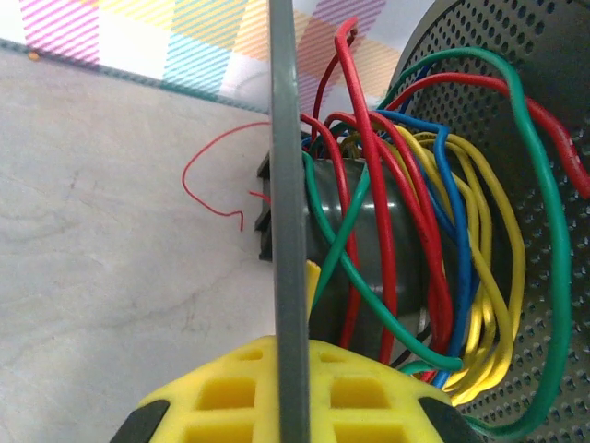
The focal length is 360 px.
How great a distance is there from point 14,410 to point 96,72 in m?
0.43

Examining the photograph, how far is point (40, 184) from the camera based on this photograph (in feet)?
1.30

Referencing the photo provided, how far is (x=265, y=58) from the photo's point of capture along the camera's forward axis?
0.54 meters

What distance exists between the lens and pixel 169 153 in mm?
488

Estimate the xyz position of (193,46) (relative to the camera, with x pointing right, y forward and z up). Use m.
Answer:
(-0.138, 0.514, 0.252)

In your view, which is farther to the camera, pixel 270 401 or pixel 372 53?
pixel 372 53

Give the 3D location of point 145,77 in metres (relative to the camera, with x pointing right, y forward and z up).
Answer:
(-0.219, 0.545, 0.221)

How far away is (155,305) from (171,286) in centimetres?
2.8

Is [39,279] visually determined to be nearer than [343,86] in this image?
Yes

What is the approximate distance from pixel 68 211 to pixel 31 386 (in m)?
0.18

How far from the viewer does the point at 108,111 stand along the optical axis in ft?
1.58

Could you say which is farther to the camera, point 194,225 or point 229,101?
point 229,101

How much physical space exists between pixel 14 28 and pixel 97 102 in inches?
5.44

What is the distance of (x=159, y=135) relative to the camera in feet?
1.63

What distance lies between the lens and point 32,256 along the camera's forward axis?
35.9cm

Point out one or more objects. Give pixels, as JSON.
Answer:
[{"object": "cables", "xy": [426, 216]}, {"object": "thin red strand", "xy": [183, 179]}]

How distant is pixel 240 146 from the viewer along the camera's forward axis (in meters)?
0.55

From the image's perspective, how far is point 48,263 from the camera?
14.21 inches
